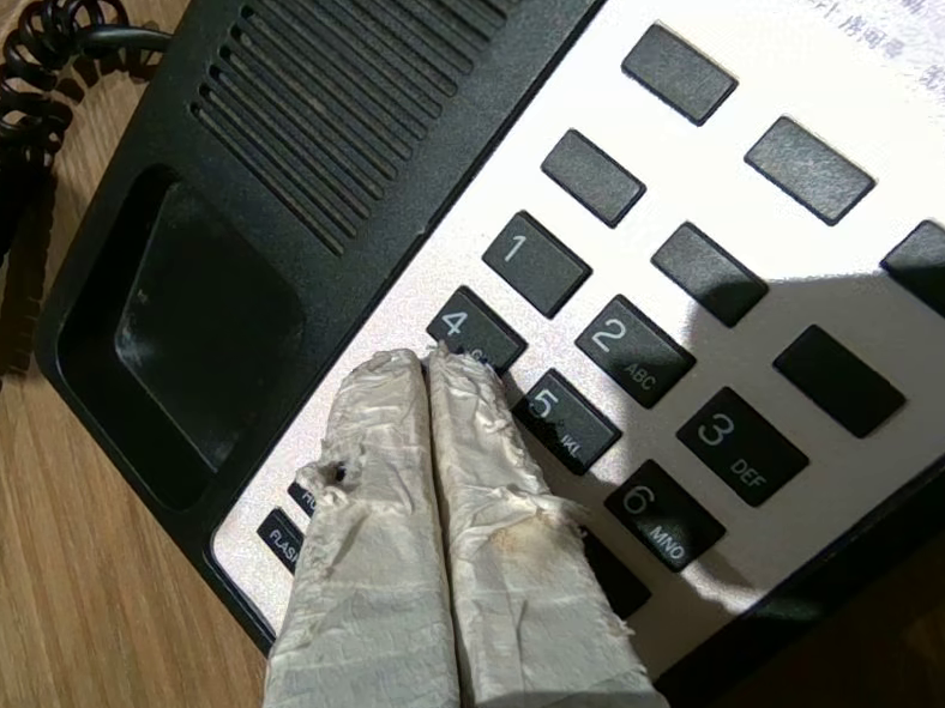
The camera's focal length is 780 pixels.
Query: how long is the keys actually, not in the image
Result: 0.6 inches
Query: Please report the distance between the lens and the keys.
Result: 4.5 inches
